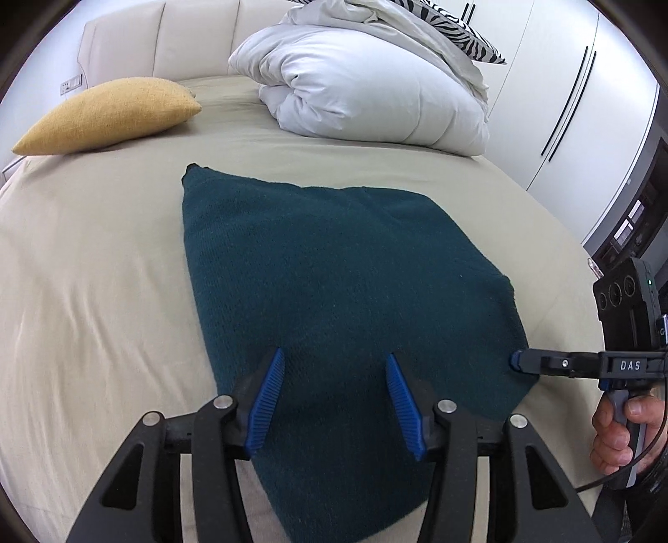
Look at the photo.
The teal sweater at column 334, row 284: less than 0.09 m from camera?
no
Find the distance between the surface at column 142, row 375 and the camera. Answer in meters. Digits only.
0.114
